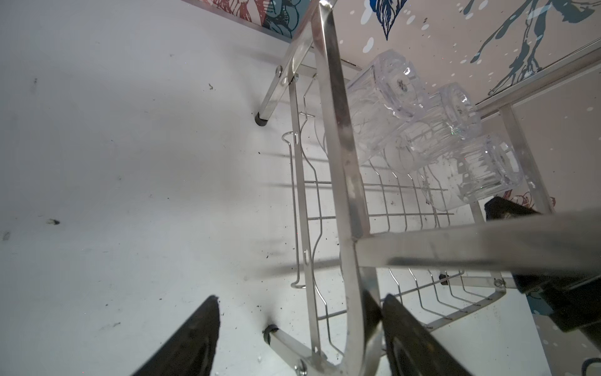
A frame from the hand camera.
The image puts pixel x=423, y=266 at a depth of 75 mm.
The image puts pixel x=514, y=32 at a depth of 414 mm.
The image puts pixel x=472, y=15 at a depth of 379 mm.
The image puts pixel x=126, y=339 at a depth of 164 mm.
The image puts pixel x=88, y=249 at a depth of 167 mm.
